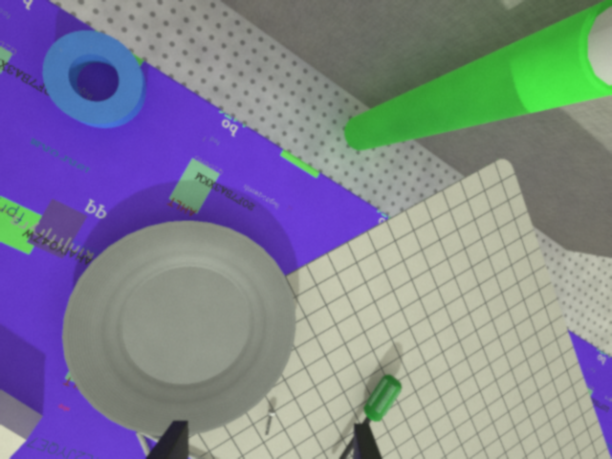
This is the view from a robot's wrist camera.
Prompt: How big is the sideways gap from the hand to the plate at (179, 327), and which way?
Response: left by 3.8 inches

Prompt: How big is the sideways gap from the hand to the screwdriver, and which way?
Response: right by 2.9 inches

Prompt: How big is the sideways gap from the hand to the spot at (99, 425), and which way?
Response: left by 6.3 inches

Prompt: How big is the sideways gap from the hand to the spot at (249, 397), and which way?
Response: left by 1.6 inches

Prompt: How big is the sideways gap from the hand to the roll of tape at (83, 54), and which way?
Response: left by 5.7 inches

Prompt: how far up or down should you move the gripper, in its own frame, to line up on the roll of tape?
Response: up by 6.5 inches

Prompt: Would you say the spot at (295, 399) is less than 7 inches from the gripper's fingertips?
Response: no

